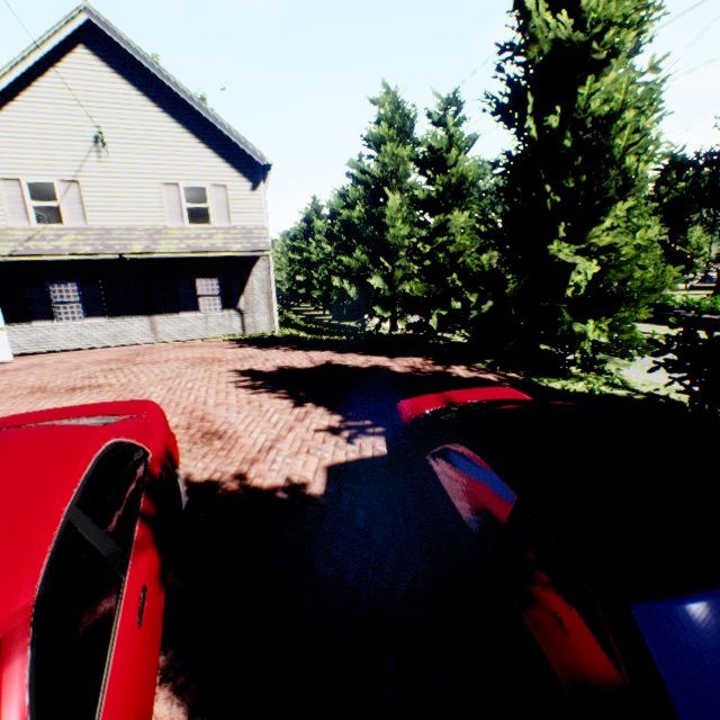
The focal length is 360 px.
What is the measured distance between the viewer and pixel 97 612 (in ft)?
6.03

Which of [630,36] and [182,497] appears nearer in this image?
[182,497]

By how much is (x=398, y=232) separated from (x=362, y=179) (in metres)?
3.16

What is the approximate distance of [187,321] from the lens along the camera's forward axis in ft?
49.0

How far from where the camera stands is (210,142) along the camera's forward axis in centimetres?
1388

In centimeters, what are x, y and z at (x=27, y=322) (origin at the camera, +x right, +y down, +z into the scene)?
(-1236, -140, 1338)

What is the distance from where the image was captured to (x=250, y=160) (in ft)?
47.2

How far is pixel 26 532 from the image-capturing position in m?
1.80

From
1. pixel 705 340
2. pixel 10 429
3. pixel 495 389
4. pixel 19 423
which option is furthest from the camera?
pixel 705 340

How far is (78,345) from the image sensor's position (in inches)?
551

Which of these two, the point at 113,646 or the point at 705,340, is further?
the point at 705,340

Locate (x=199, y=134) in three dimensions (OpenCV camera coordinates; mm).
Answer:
(-6109, -8596, 13719)

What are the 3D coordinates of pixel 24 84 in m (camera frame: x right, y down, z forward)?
(-11.20, -9.17, 12.01)

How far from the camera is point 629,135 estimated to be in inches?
271

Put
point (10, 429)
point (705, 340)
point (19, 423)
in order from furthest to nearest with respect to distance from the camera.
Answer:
point (705, 340), point (19, 423), point (10, 429)

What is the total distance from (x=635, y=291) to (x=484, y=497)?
826 cm

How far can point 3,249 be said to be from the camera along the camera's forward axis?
1195 cm

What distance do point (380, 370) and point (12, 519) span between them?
6.94 metres

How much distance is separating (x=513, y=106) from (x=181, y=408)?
9.37 meters

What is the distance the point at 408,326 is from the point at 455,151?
6.55 meters

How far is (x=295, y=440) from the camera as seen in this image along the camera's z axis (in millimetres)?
5398

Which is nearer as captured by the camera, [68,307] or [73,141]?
[73,141]

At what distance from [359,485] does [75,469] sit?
297 centimetres
